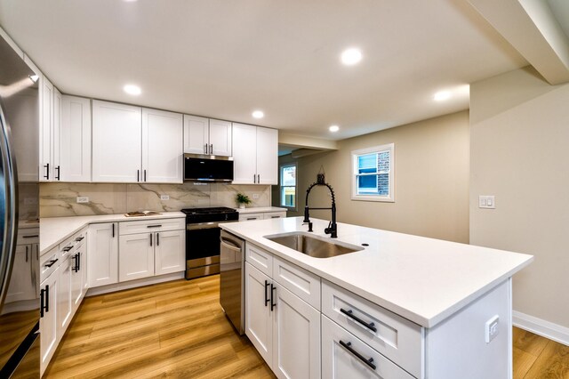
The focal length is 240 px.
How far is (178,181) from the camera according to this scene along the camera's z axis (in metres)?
3.52

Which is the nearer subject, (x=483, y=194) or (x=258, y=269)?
(x=258, y=269)

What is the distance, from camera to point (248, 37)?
176 centimetres

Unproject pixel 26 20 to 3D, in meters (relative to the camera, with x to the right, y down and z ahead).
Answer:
(-1.67, -1.09, 1.56)

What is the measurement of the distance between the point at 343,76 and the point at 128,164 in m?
2.87

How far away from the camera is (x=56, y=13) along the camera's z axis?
151 centimetres

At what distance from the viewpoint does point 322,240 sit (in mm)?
1840

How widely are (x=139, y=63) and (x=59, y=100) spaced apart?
1.42 meters

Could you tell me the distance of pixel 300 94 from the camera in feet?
9.29

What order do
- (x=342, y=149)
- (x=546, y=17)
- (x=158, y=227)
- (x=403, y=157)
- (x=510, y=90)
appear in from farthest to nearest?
(x=342, y=149)
(x=403, y=157)
(x=158, y=227)
(x=510, y=90)
(x=546, y=17)

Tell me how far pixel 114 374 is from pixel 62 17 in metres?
2.39

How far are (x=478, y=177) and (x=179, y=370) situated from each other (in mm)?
3122

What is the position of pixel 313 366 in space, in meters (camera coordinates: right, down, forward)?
(0.14, 0.88, 1.20)

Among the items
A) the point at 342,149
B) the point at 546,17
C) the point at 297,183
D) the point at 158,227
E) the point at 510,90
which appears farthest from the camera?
the point at 297,183

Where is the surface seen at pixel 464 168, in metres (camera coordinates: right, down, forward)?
(2.48, -0.29, 3.33)

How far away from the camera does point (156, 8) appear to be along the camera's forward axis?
1.47m

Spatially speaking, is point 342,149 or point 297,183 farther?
point 297,183

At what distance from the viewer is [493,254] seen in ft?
4.42

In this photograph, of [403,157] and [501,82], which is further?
[403,157]

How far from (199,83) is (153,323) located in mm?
2413

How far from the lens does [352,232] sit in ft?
6.52

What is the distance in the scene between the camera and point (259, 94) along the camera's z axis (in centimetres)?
283

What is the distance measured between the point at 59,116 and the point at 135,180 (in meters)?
1.02
